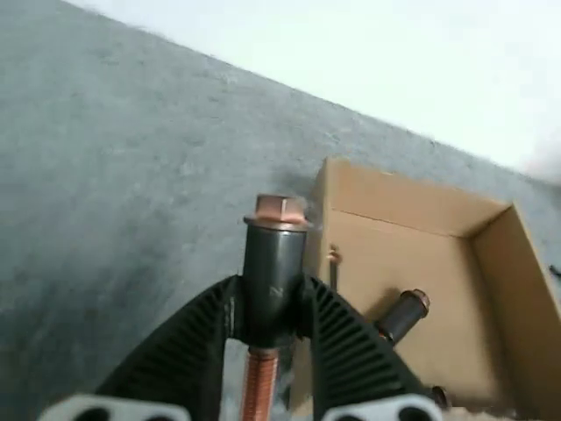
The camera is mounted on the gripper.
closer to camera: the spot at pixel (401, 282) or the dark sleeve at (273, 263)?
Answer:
The dark sleeve at (273, 263) is closer.
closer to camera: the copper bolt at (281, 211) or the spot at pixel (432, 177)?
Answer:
The copper bolt at (281, 211) is closer.
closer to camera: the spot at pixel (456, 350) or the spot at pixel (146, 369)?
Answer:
The spot at pixel (146, 369) is closer.
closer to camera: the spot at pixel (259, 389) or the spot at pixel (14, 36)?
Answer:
The spot at pixel (259, 389) is closer.
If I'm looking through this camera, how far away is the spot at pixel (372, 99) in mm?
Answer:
It's 406 mm away.
